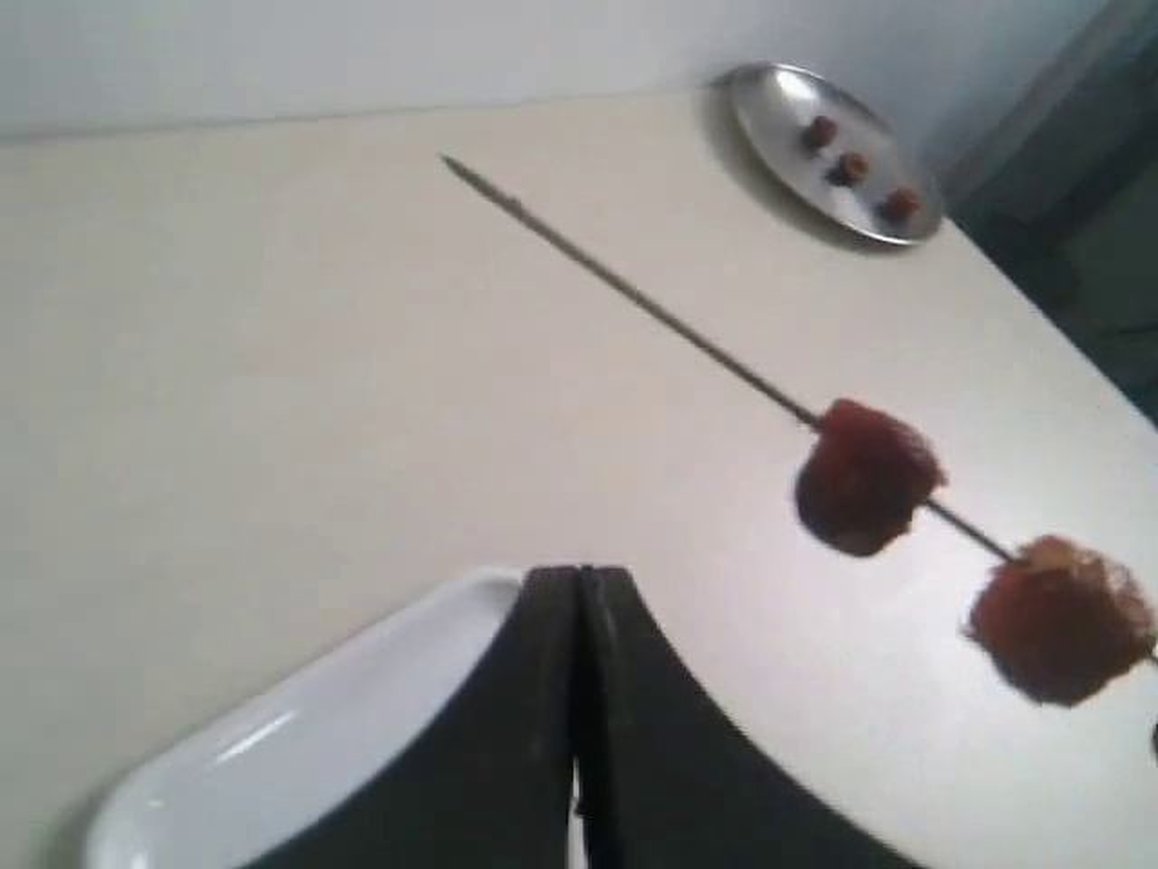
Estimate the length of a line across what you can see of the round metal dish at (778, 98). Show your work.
True size ≈ 21.2 cm
Edge pixels: (738, 70), (930, 235)
Size in the image = √((930 − 738)² + (235 − 70)²) = 253 px
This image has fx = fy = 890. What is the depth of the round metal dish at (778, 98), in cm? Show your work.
Depth = focal length × true size / size in the image = 890 × 21.2 / 253 = 74.6 cm
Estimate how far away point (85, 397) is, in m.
0.38
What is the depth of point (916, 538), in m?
0.52
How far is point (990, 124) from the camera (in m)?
1.28
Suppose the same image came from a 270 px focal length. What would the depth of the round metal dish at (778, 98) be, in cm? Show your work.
Depth = focal length × true size / size in the image = 270 × 21.2 / 253 = 22.6 cm
